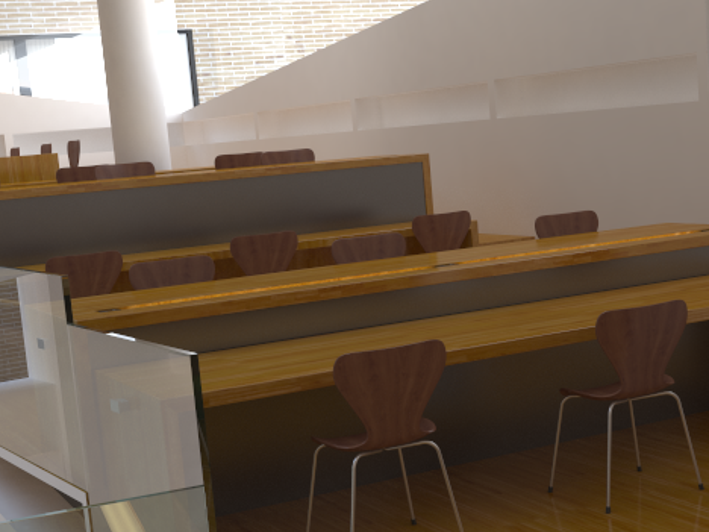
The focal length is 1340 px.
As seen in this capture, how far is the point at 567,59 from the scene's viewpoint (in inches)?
327

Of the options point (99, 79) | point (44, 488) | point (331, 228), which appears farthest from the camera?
point (99, 79)

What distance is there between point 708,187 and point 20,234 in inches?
147

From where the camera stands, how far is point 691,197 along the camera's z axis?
736 cm

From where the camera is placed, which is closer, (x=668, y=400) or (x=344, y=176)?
(x=668, y=400)

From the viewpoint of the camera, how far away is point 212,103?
14155mm

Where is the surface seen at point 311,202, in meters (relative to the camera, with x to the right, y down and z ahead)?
(-0.26, -0.38, 8.18)

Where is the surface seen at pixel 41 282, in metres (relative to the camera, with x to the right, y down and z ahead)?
(-1.12, 0.06, 4.91)

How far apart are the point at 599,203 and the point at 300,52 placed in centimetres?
481

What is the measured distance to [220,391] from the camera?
4150 mm

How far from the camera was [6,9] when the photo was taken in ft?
47.5

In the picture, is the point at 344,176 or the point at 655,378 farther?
the point at 344,176

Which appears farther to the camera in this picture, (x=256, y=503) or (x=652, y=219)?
(x=652, y=219)

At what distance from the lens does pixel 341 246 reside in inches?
252

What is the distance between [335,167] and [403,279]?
3039 mm

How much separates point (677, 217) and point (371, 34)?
154 inches

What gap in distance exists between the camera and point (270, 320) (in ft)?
16.6

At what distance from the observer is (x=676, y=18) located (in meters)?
7.31

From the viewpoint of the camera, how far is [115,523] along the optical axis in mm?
3721

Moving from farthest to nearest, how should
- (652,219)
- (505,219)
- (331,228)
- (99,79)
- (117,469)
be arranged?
1. (99,79)
2. (505,219)
3. (331,228)
4. (652,219)
5. (117,469)

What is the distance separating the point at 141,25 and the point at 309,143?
81.8 inches

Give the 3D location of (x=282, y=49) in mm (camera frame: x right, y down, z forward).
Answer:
(-657, -2002, 12631)

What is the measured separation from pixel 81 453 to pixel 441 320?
1.44m
